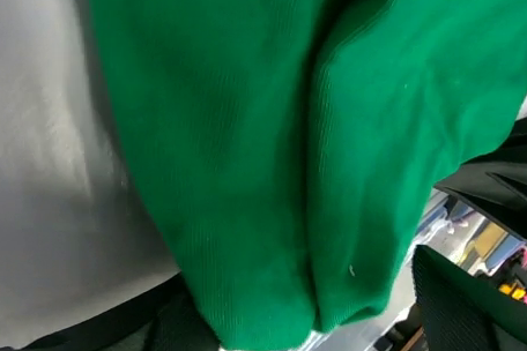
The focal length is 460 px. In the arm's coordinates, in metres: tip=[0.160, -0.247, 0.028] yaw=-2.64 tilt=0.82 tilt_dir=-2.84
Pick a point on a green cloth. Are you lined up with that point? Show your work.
Green cloth: at (304, 68)
Going straight down, the gripper lands at: (320, 253)
Offset right in the picture ~ 0.006 m, after correcting for the viewing angle (in raw pixels, the point is left of the landing spot)
Offset up in the picture ~ 0.070 m
Picture right, in the arm's axes = (cos(yaw), sin(yaw)) = (cos(-2.64), sin(-2.64)) = (-0.877, -0.481)
Picture up, in the arm's axes = (-sin(yaw), cos(yaw)) = (0.481, -0.877)
Move = offset right * picture right + offset up * picture up = 0.006 * (-0.877, -0.481) + 0.070 * (0.481, -0.877) = (0.028, -0.064) m
Goal = tip + move = (0.160, -0.247) + (0.028, -0.064) = (0.188, -0.311) m
Distance to move = sqrt(0.028**2 + (-0.064)**2) = 0.070 m
Lined up (within 0.02 m)? 0.070 >= 0.02, so no
